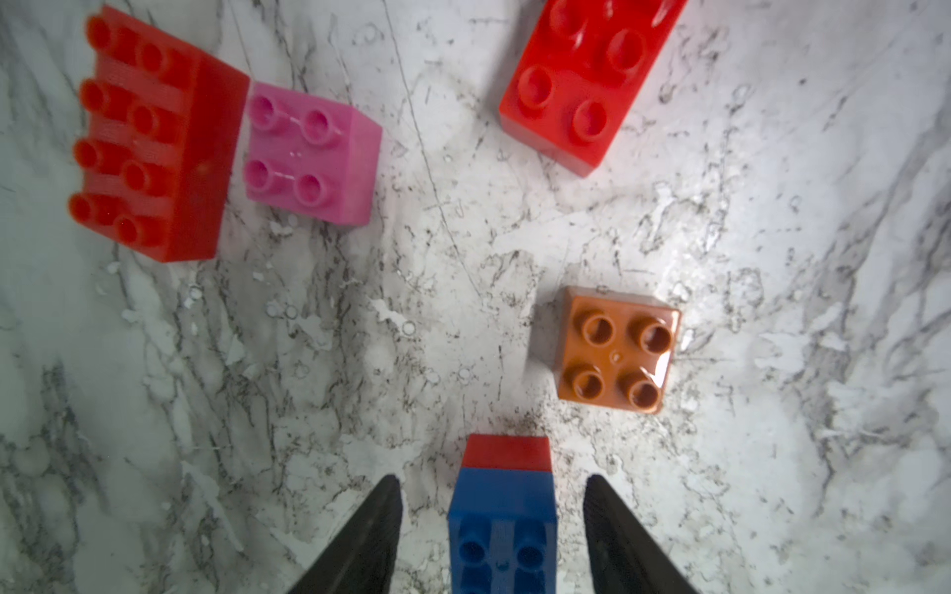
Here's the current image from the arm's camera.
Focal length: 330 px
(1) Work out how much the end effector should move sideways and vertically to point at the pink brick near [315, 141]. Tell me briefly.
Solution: Roughly 4.7 cm to the left and 8.4 cm up.
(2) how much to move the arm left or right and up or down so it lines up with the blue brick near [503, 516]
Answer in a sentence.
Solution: You'd go 0.5 cm to the right and 0.1 cm down.
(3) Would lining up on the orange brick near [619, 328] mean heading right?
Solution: yes
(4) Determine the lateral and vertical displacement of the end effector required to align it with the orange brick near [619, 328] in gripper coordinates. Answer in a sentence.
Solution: The sideways and vertical offset from the gripper's axis to the orange brick near [619, 328] is 3.8 cm to the right and 3.9 cm up.
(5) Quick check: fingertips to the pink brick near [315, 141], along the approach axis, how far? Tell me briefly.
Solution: Roughly 3.8 cm ahead of the tips.
